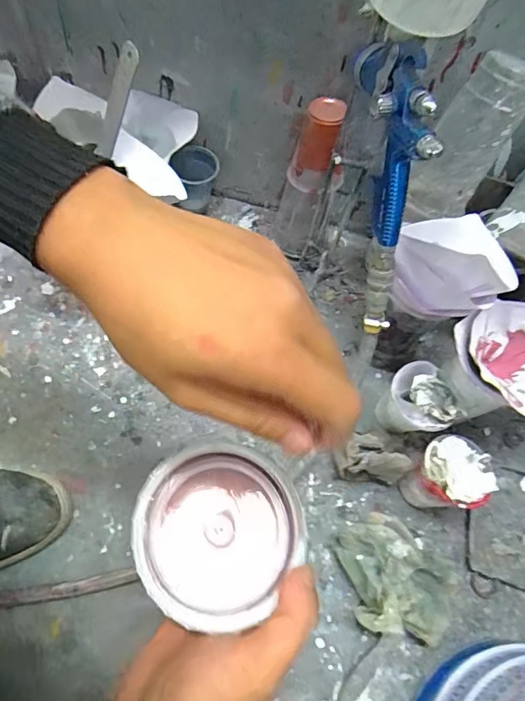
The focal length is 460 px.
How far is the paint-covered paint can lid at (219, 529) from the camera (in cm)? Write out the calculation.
Opposite edges: (218, 446), (218, 634)
True span ≈ 11.2 cm
Apparent span = 634 − 446 = 188 px
Depth = focal length × true span ÷ apparent span = 460 × 11.2 ÷ 188 = 27.4 cm
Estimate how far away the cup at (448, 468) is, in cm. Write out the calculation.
Opposite edges: (399, 485), (497, 485)
True span ≈ 11.2 cm
Apparent span = 497 − 399 = 98 px
Depth = focal length × true span ÷ apparent span = 460 × 11.2 ÷ 98 = 52.6 cm
